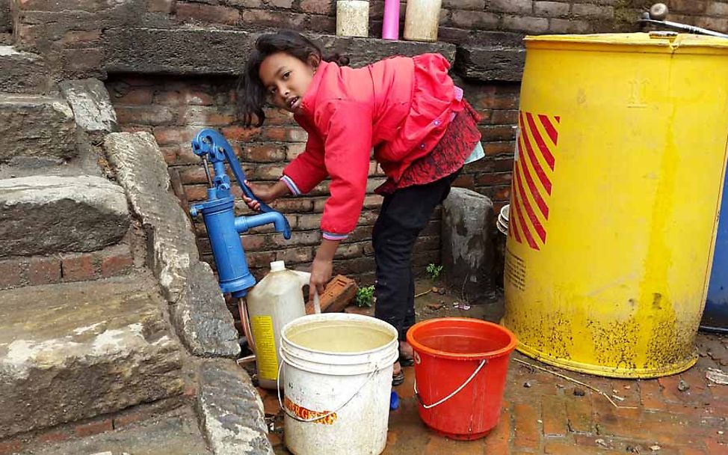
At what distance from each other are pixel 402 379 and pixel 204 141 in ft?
4.14

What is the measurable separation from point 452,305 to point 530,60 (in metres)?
1.38

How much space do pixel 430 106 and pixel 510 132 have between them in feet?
5.26

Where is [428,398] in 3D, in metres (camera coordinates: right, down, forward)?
(0.23, 0.60, 2.52)

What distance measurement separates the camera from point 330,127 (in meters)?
2.52

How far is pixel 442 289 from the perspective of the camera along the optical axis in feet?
13.3

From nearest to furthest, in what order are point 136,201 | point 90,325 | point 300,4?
point 90,325 → point 136,201 → point 300,4

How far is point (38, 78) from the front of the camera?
2764 mm

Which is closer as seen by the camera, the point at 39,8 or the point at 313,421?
the point at 313,421

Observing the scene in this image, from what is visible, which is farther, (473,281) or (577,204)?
(473,281)

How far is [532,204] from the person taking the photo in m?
3.14

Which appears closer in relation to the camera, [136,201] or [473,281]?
[136,201]

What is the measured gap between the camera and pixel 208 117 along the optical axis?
329 centimetres

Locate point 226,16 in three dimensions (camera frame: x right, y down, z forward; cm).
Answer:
(-63, -96, 326)

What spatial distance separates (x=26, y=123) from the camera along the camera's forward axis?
2.31m

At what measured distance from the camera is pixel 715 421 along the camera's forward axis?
2748 millimetres

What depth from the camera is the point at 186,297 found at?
197 cm

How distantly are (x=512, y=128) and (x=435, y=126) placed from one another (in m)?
1.58

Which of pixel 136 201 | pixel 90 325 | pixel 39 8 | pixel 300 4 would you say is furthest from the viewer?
pixel 300 4

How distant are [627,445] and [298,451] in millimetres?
1173

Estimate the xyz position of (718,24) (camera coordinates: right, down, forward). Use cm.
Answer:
(233, -133, 470)

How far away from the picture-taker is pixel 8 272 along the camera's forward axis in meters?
2.02

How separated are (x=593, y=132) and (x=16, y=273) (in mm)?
2168
